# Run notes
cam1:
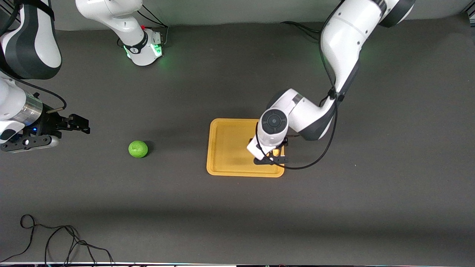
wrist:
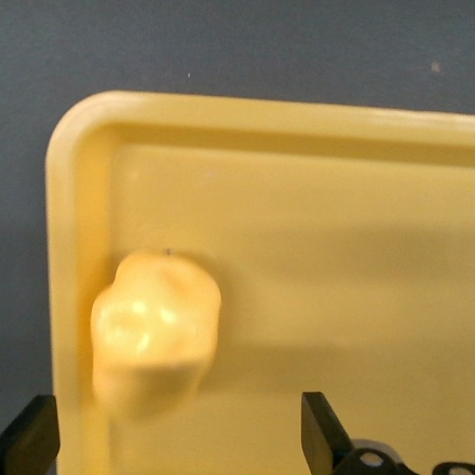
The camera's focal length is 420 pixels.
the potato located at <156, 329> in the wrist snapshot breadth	2.6 in
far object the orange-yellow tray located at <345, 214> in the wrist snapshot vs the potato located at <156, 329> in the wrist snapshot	the orange-yellow tray
